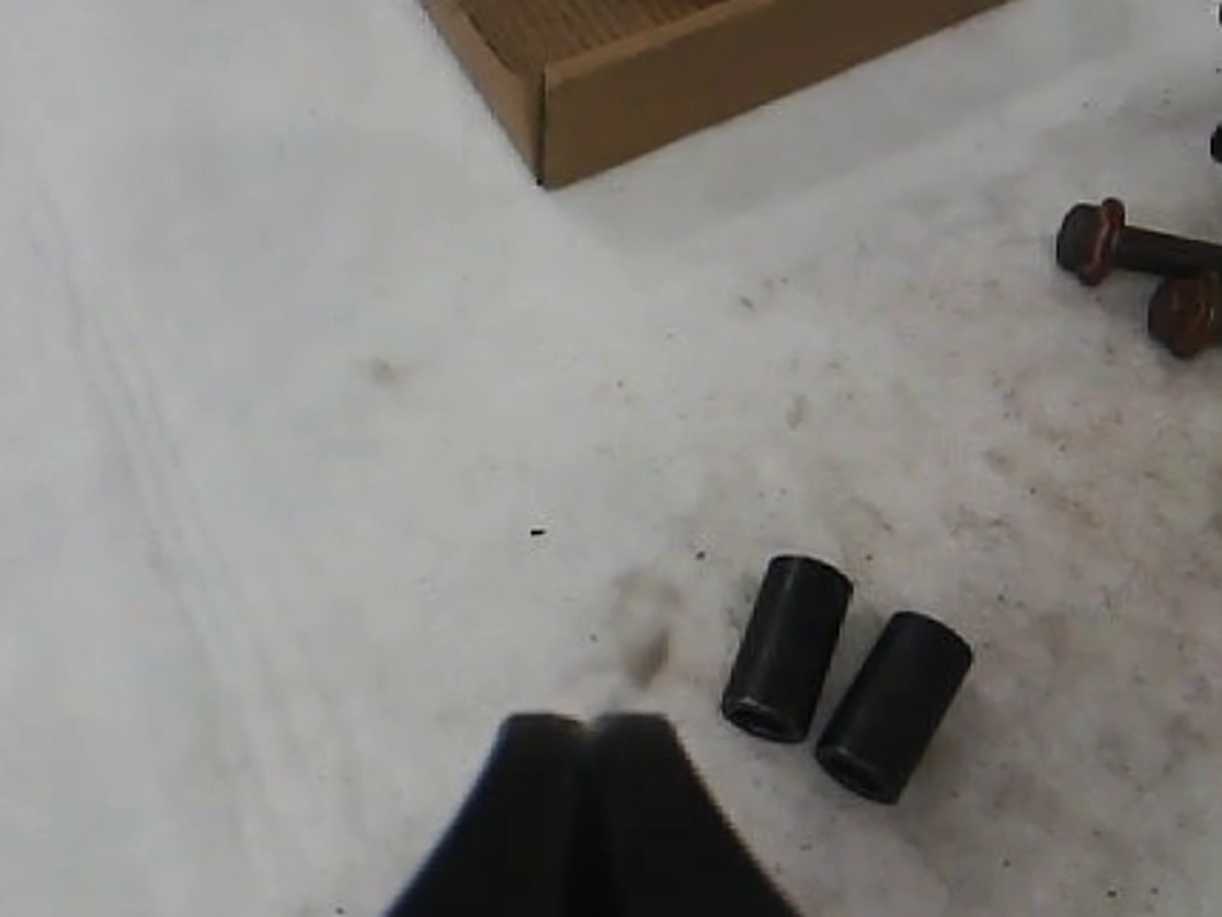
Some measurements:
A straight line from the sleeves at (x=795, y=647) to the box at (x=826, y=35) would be 6.3 inches long.
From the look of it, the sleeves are 10.8 inches from the camera.
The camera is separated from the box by 13.7 inches.
